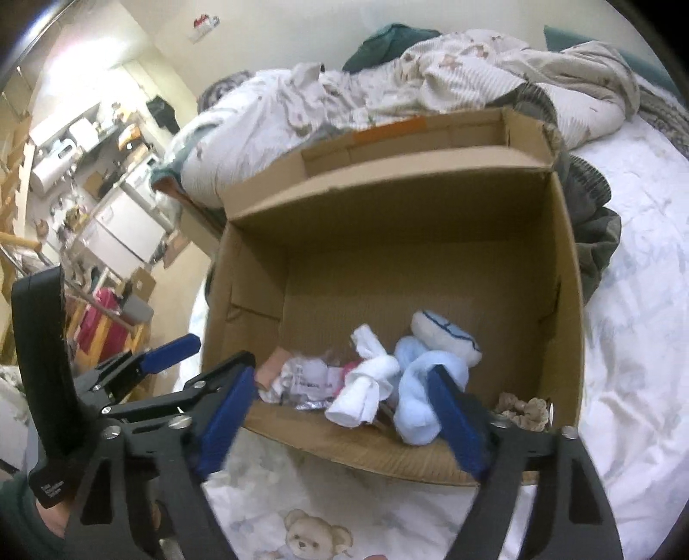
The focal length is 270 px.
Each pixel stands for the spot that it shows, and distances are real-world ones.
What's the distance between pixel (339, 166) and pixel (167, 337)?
About 1495 mm
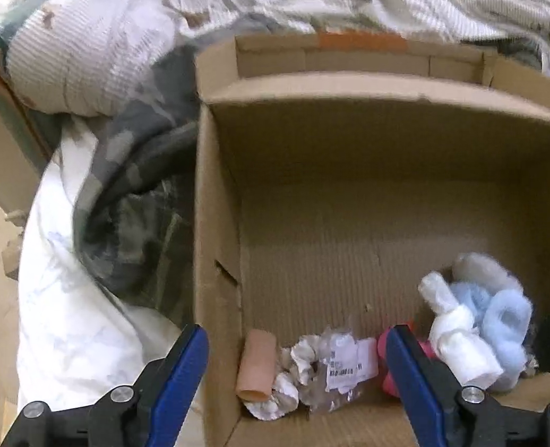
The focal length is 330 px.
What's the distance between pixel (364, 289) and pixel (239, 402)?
About 121 mm
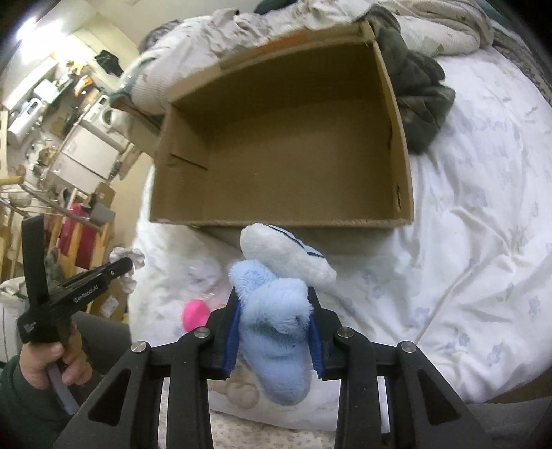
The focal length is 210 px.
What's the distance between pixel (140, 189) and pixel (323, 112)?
About 1678 mm
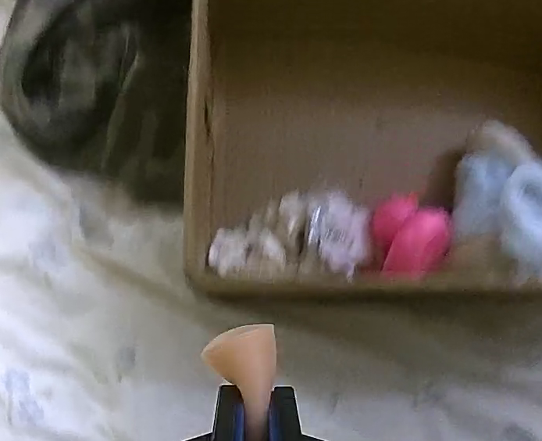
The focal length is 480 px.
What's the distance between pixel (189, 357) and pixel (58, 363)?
About 70 mm
